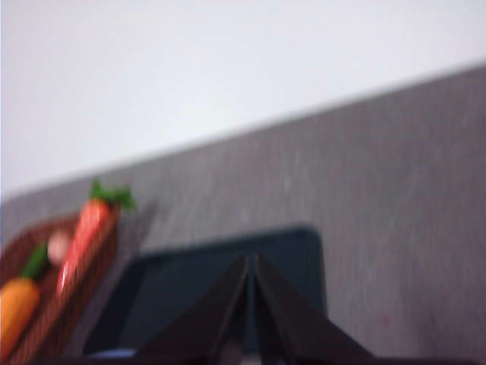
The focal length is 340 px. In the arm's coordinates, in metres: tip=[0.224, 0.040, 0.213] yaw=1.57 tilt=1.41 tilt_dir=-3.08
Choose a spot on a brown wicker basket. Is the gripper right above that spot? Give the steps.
Brown wicker basket: at (46, 334)
Where the gripper would land: below the picture
Error right in the picture ~ -0.278 m
Error up in the picture ~ 0.133 m
Picture right, in the arm's axes = (cos(yaw), sin(yaw)) = (cos(1.57), sin(1.57)) = (0.001, 1.000)
Picture up, in the arm's axes = (-sin(yaw), cos(yaw)) = (-1.000, 0.001)
Move = error right * picture right + error up * picture up = -0.278 * (0.001, 1.000) + 0.133 * (-1.000, 0.001) = (-0.133, -0.278) m
New position = tip + move = (0.224, 0.040) + (-0.133, -0.278) = (0.091, -0.238) m
Length of the move = sqrt((-0.133)**2 + (-0.278)**2) = 0.308 m
Lined up (within 0.02 m)? 0.308 >= 0.02, so no
